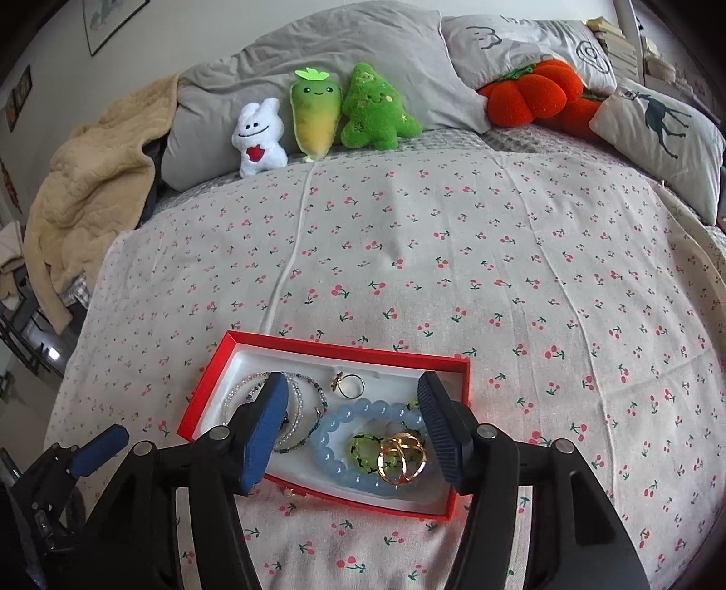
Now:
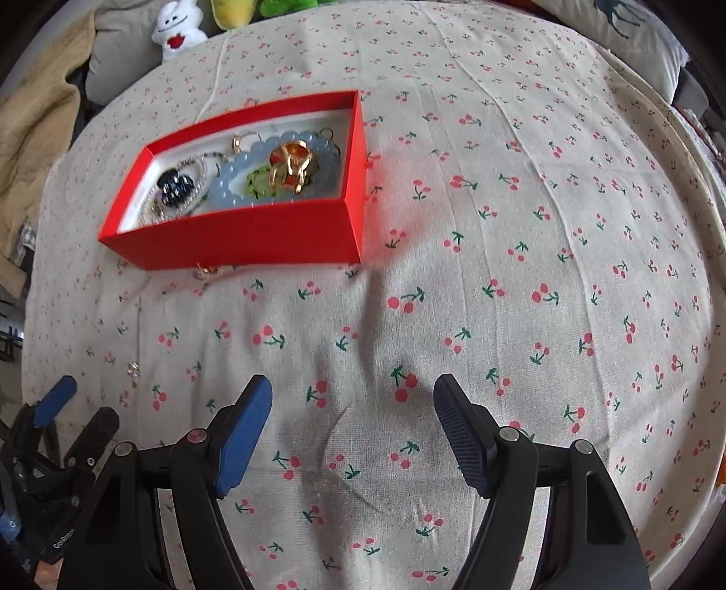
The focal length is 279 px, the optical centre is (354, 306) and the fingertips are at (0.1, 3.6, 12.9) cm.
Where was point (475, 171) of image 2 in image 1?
[552, 423]
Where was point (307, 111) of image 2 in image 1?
[414, 370]
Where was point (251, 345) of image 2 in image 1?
[334, 566]
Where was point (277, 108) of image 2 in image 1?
[383, 359]
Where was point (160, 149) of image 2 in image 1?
[245, 342]
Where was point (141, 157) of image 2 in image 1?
[224, 341]
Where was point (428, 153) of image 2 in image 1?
[514, 403]
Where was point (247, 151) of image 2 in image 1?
[350, 404]
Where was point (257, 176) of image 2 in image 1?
[361, 441]
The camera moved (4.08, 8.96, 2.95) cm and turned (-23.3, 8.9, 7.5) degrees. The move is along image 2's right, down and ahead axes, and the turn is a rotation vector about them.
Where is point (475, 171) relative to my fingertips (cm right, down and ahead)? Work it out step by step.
Same point in image 1: (552, 423)
Lens distortion: too large to triangulate
Depth by eye ≈ 16.1 cm
Right of the camera ≈ 8.2 cm
Down from the camera ≈ -9.1 cm
Offset = (right, down, depth) - fingertips = (8.2, -9.1, 16.1) - (0.1, 3.6, 12.9) = (8.1, -12.7, 3.2) cm
If I closed now, would that point be between the fingertips? no
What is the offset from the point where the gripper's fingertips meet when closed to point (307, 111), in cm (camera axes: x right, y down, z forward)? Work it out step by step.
Same point in image 1: (414, 370)
Lens distortion: too large to triangulate
Depth by eye ≈ 14.7 cm
Right of the camera ≈ -3.0 cm
Down from the camera ≈ -12.6 cm
Offset = (right, down, depth) - fingertips = (-3.0, -12.6, 14.7) - (0.1, 3.6, 12.9) = (-3.1, -16.2, 1.8) cm
If I closed now, would that point be between the fingertips? no
